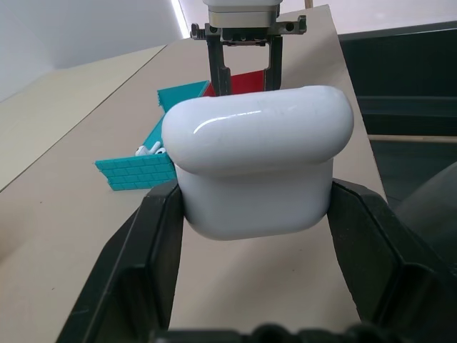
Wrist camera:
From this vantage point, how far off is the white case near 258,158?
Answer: 7.2 centimetres
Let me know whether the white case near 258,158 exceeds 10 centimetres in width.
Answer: no
